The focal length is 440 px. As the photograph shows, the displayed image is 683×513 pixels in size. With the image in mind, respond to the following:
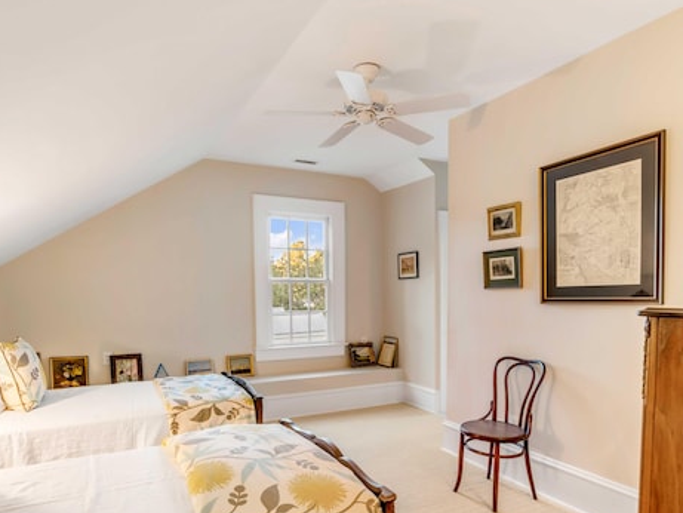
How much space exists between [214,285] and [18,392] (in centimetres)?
216

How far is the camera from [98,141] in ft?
7.45

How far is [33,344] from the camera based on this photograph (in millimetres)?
3827

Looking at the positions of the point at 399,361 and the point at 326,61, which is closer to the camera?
the point at 326,61

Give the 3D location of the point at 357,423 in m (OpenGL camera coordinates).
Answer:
(0.16, -1.68, -4.33)

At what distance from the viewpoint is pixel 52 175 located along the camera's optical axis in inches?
91.8

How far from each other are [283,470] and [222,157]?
364 cm

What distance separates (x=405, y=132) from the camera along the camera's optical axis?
9.50 ft

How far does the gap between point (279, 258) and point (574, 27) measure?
3.48 meters

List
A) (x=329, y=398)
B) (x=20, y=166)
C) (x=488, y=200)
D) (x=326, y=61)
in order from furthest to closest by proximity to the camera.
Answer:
(x=329, y=398)
(x=488, y=200)
(x=326, y=61)
(x=20, y=166)

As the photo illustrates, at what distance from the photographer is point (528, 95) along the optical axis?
2947 millimetres

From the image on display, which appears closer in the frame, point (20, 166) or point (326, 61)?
point (20, 166)

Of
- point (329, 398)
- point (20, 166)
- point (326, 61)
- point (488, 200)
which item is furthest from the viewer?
point (329, 398)

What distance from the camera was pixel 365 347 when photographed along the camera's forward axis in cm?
529

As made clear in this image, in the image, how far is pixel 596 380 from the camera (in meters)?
2.50

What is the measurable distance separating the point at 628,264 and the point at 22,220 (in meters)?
3.60

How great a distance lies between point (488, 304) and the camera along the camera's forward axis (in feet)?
10.5

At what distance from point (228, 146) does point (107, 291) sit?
1.82 metres

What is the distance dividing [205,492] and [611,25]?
2.84 meters

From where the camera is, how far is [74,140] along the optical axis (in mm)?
2066

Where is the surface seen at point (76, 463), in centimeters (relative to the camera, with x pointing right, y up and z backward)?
(-111, -87, -177)

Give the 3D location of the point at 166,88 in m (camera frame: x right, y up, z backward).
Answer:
(-0.82, 0.79, -2.08)

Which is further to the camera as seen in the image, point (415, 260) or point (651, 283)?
point (415, 260)
